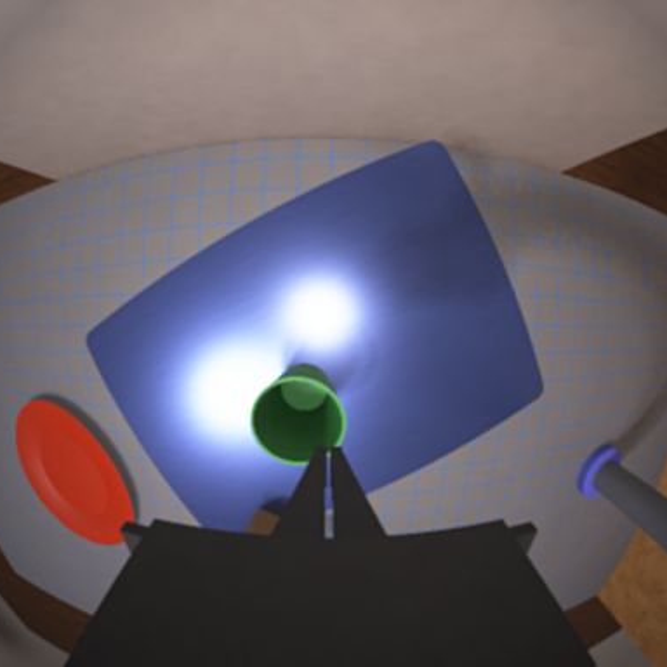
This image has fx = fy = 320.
Input: The cup located at x=297, y=416: how far in front of the fingers, along the direction the hand points? Answer in a sentence.
Output: Counting only the direction the gripper points, the cup located at x=297, y=416 is ahead of the jaw tips by 14.7 centimetres.
Input: How far past the fingertips, in the pointing direction, is the spot at x=115, y=409? Answer in a sentence.
Output: In the gripper's forward direction, the gap from the tips to the spot at x=115, y=409 measures 16.2 centimetres.
Input: Which direction and how far sideways to align the fingertips with the spot at x=230, y=452? Answer in a sentence.
Output: For the fingers to line up with the spot at x=230, y=452, the hand should shift 11.3 centimetres to the left.
Input: Tell me whether the jaws would still fall short of the spot at x=115, y=490 once pushed 21 centimetres along their axis.
Output: No.
Input: What advance is still needed to bring the fingertips level with the spot at x=230, y=452? Answer in a sentence.
Output: Along the tool axis, the spot at x=230, y=452 sits beyond the tool tip by 16.1 centimetres.
Input: Sideways adjustment for the spot at x=115, y=490? Answer in a sentence.
Output: The lateral shift required before the jaws line up with the spot at x=115, y=490 is 29.3 centimetres to the left.
